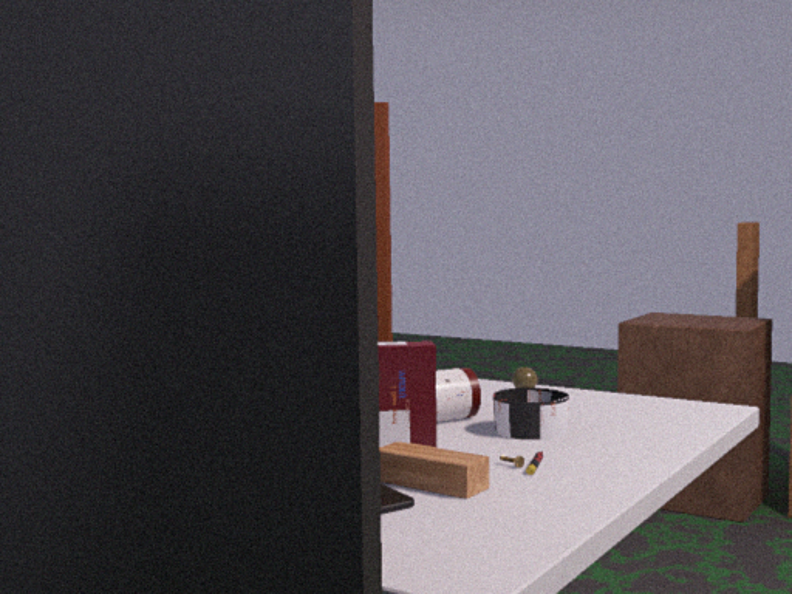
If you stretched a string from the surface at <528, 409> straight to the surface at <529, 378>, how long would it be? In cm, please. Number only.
30
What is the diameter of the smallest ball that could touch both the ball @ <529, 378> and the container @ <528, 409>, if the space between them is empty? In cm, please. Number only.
19
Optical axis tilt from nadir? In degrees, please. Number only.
84
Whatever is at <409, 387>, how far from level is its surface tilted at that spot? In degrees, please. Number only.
90
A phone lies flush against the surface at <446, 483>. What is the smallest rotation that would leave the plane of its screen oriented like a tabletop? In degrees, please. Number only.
90
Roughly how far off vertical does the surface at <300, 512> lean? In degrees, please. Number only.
0
